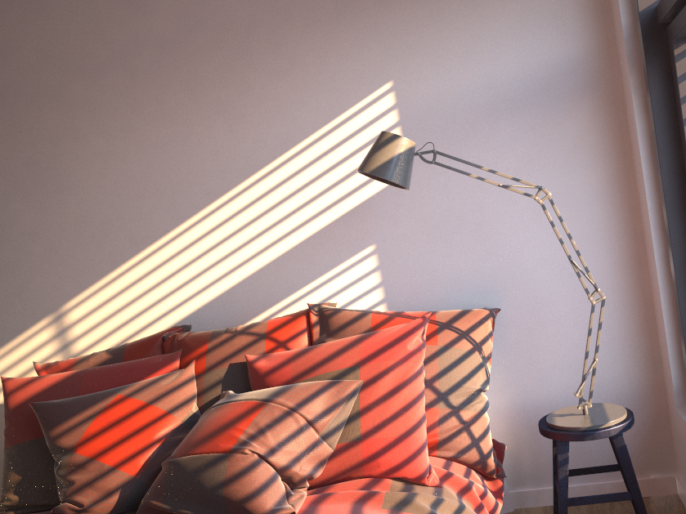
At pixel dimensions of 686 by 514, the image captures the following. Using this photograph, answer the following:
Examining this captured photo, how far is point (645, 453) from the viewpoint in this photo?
288 cm

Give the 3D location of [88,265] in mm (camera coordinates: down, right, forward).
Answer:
(41, -1182, 3427)

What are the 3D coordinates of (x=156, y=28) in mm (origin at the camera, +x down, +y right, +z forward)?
(-984, -803, 3251)

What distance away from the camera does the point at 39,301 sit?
138 inches

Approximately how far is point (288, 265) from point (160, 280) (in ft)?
2.02

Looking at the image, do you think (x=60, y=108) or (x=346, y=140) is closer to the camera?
(x=346, y=140)

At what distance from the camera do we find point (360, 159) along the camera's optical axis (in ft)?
10.1

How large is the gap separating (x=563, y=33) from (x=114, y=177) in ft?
6.64

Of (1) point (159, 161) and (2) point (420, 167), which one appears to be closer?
(2) point (420, 167)

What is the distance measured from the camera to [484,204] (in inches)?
117

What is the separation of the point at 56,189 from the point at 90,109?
0.41m

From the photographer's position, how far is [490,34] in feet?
9.55

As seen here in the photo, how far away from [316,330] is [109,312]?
3.63 feet

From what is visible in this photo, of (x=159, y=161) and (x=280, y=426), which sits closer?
(x=280, y=426)

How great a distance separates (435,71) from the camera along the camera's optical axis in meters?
2.98

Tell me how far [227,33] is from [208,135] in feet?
1.41

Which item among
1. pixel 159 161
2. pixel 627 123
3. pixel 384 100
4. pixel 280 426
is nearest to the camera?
pixel 280 426

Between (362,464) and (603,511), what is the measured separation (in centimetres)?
119

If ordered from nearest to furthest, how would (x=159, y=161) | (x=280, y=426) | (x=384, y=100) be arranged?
(x=280, y=426) → (x=384, y=100) → (x=159, y=161)

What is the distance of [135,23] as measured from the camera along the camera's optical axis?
10.7 feet

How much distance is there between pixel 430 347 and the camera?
269 cm

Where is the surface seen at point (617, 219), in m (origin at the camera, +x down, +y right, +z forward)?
(-0.15, 1.09, 2.84)

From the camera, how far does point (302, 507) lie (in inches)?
83.1
